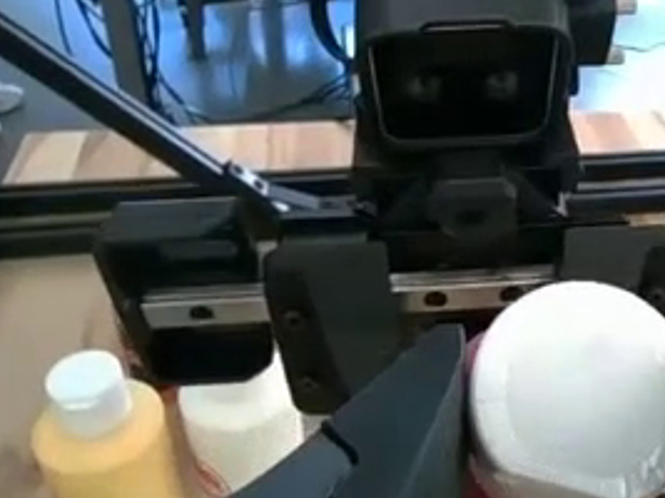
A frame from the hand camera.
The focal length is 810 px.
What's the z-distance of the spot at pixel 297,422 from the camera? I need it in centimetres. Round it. Its depth is about 38cm.
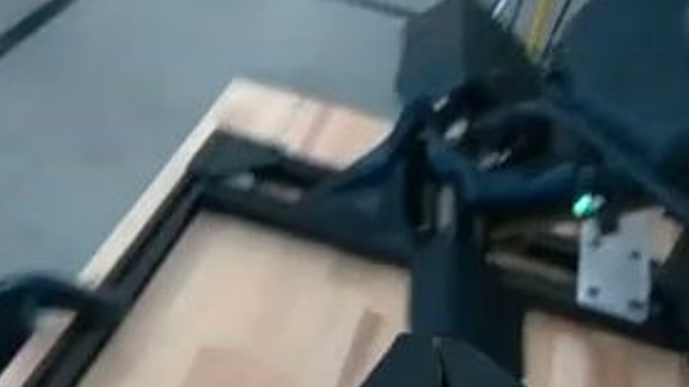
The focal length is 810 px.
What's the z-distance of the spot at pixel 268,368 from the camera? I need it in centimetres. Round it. Its depth is about 50cm.
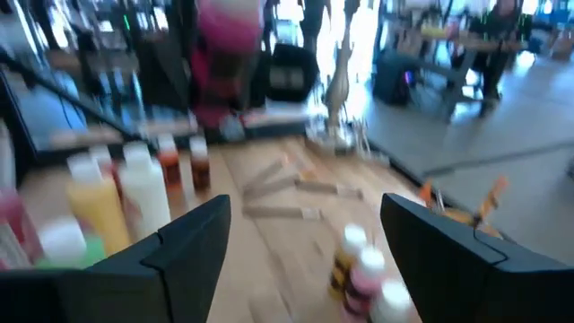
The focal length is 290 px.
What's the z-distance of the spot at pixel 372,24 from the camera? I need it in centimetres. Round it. Its depth is about 388cm.
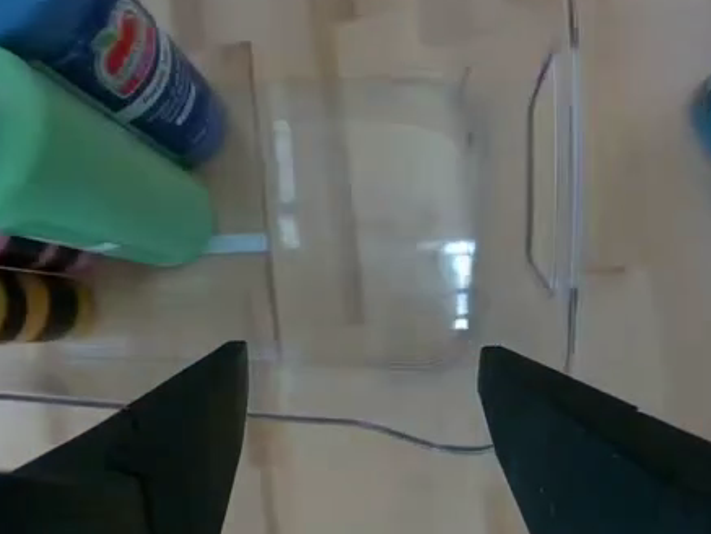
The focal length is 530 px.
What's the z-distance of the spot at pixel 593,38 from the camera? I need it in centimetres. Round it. Its depth is about 26cm.
